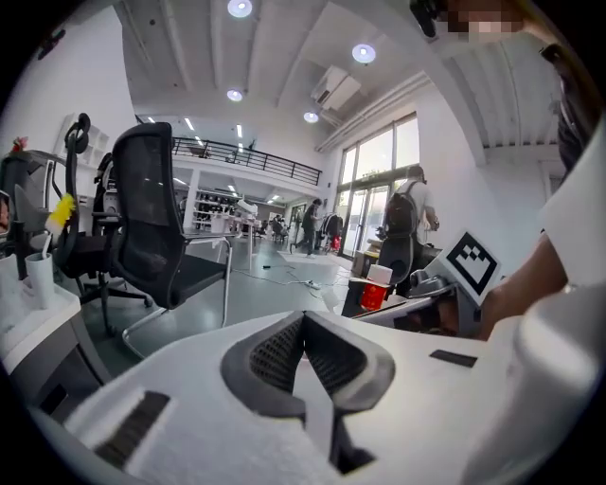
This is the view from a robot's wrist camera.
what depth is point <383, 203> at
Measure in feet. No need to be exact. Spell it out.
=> Twelve feet
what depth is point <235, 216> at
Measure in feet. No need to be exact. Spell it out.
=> Six feet
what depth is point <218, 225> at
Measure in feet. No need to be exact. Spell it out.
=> Six feet
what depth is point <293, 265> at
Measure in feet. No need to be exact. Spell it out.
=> Nine feet
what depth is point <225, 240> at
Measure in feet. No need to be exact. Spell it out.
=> Two feet
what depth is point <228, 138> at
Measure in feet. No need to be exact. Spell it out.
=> Sixteen feet
